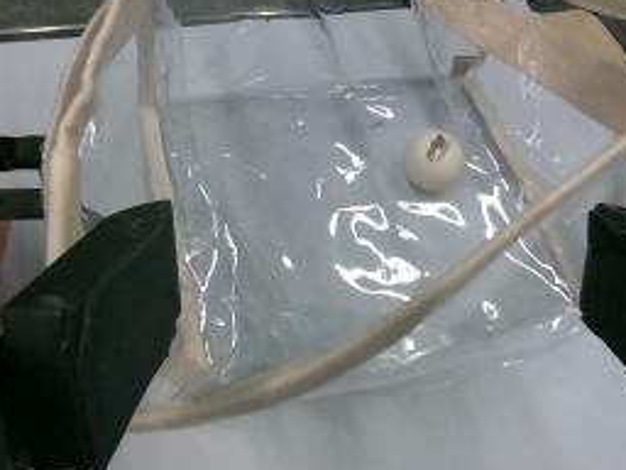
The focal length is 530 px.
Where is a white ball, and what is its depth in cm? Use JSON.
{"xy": [436, 160], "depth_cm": 37.3}
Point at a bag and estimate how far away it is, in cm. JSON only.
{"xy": [306, 40], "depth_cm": 40.9}
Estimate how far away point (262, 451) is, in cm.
26.6
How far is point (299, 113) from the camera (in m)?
0.377
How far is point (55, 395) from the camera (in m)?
0.063
